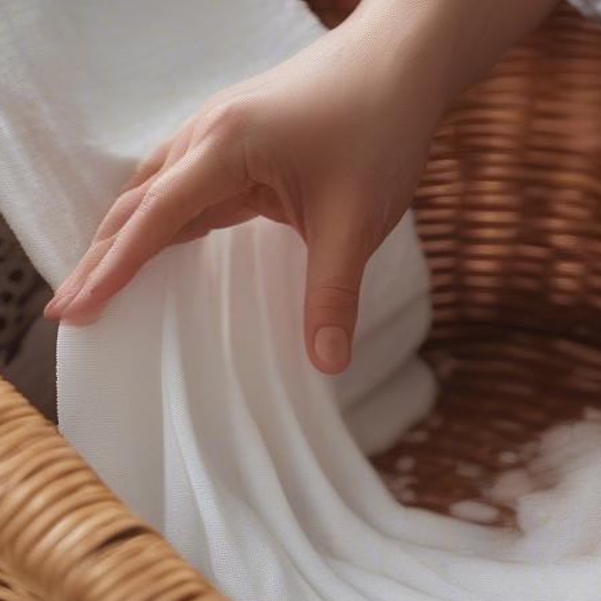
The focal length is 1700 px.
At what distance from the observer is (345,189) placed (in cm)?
72

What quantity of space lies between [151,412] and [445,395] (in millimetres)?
244

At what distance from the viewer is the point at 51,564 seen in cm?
53

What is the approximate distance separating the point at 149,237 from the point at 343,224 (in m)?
0.08

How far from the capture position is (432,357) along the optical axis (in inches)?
37.5

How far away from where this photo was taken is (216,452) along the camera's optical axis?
75 centimetres

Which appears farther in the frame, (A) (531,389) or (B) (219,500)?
(A) (531,389)

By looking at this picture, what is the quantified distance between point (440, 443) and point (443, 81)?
0.22m

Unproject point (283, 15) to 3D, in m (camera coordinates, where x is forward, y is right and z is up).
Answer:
(0.86, -0.01, 0.14)

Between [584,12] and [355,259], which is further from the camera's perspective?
[584,12]

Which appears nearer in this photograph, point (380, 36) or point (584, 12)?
point (380, 36)

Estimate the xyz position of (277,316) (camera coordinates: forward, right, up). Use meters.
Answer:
(0.78, -0.01, -0.01)

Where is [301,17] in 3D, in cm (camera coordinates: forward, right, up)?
(86, 0, 14)

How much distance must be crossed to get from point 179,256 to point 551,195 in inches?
10.5

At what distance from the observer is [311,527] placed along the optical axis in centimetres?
76

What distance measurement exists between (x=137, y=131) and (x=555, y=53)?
0.24 m

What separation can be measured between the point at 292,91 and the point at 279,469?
6.9 inches

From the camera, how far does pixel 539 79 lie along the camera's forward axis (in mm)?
911

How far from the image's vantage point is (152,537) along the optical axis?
0.54m

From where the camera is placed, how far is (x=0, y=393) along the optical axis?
593 mm

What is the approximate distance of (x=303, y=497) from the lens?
772 millimetres
